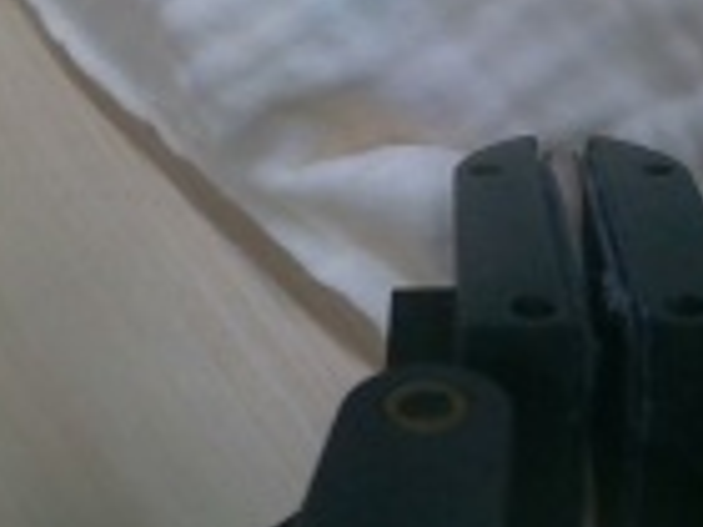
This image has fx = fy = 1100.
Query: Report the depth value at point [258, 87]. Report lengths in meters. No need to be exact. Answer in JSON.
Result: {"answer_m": 0.11}
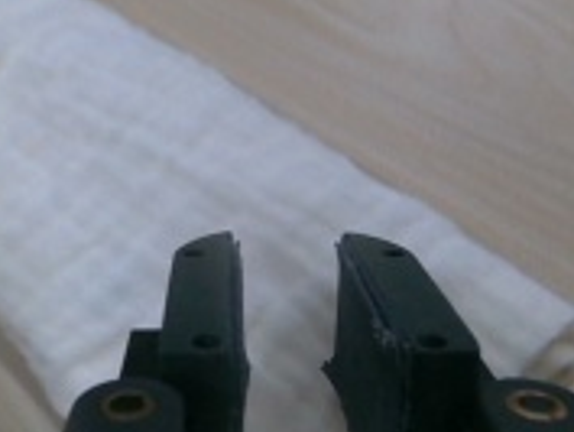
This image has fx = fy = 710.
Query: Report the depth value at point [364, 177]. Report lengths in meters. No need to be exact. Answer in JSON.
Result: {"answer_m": 0.14}
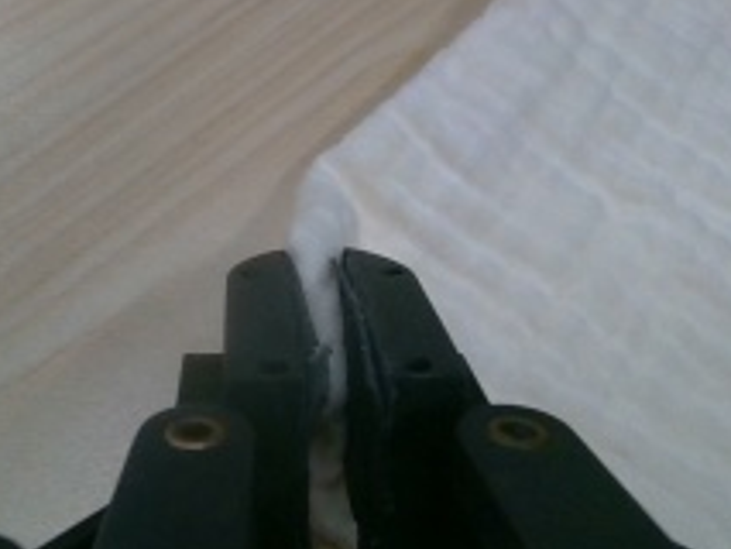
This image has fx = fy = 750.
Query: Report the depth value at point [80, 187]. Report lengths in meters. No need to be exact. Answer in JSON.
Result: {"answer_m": 0.12}
